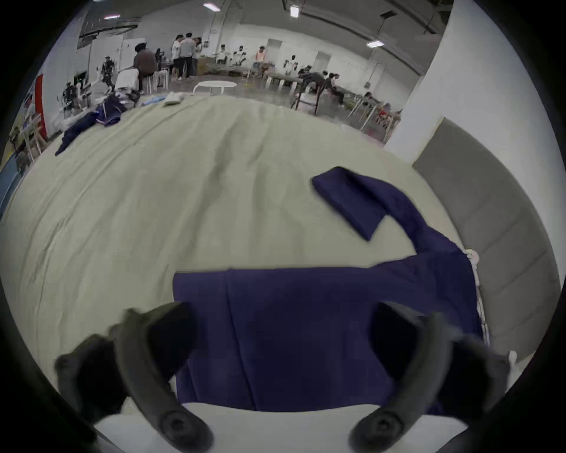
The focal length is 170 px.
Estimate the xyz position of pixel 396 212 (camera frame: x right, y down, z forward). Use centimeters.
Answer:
(22.8, -3.0, 29.0)

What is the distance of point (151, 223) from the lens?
0.509 ft

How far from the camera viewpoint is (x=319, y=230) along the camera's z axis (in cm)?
22.0

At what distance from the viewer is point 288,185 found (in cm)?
25.9

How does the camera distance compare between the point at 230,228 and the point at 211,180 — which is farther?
the point at 211,180

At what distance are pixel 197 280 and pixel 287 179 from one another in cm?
20.1

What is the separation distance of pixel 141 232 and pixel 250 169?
0.183m

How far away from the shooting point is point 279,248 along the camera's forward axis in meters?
0.187

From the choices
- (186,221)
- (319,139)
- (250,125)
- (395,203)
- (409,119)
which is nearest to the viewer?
(186,221)

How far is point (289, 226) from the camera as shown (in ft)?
0.689

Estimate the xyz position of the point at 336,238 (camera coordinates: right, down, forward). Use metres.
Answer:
(0.071, 0.015, 0.220)

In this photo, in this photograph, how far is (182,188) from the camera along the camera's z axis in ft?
0.649

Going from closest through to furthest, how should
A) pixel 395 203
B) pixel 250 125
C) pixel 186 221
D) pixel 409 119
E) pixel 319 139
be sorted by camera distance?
pixel 186 221
pixel 395 203
pixel 250 125
pixel 319 139
pixel 409 119

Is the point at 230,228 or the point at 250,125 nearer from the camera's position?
the point at 230,228

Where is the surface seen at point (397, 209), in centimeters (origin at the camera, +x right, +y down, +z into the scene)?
(23.2, -3.6, 29.2)

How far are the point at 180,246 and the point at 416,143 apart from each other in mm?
1286

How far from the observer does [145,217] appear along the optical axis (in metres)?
0.157

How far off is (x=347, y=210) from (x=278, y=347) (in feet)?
0.693

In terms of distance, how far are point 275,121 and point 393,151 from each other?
42.01 inches

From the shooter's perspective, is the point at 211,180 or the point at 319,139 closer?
the point at 211,180

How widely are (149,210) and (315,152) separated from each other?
353 millimetres

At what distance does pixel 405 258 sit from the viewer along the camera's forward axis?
0.233m

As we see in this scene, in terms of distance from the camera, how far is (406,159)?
842 mm
